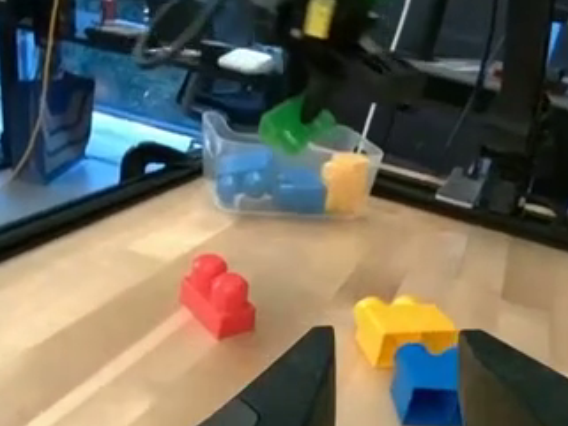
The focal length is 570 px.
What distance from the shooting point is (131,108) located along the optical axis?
365.4 centimetres

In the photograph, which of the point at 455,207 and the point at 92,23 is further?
the point at 92,23

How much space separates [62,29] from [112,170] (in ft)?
3.14

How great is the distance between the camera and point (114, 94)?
12.016 ft

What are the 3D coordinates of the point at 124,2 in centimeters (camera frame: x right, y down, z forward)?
(-71.0, -94.3, 271.6)

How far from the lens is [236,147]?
631 millimetres

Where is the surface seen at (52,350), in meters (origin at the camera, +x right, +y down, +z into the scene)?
(-0.149, 0.090, 0.376)

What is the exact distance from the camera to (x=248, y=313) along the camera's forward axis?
0.42 meters

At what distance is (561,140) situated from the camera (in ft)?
3.21

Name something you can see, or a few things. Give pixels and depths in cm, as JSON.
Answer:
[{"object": "yellow-orange brick", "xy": [402, 326], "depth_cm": 40.4}, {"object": "blue brick", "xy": [427, 382], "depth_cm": 34.6}]

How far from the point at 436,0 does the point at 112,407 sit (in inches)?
40.82

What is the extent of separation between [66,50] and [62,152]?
1.626ft

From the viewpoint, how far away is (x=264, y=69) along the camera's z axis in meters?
2.18

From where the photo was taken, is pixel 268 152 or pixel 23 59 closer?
pixel 268 152

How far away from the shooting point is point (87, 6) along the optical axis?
99.95 inches

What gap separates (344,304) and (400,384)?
0.13 metres

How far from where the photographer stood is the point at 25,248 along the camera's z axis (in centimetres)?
49.4

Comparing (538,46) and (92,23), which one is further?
(92,23)
